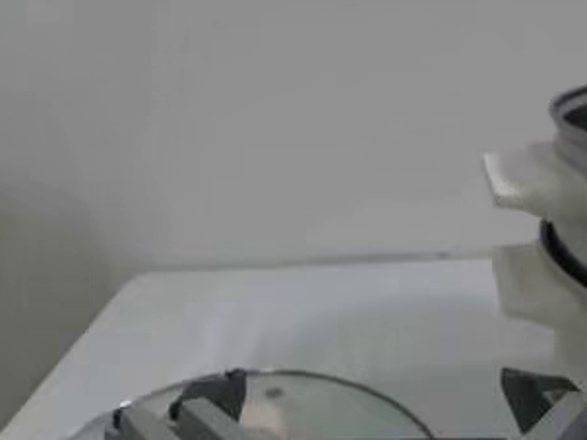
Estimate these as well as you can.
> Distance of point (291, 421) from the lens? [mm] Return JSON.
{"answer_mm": 454}
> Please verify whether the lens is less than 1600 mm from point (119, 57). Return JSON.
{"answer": true}
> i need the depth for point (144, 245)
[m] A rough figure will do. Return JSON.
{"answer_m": 0.75}
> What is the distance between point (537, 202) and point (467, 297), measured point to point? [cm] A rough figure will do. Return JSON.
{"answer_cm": 33}
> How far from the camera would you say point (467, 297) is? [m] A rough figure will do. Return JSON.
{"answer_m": 0.61}
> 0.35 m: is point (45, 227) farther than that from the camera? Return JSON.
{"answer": true}
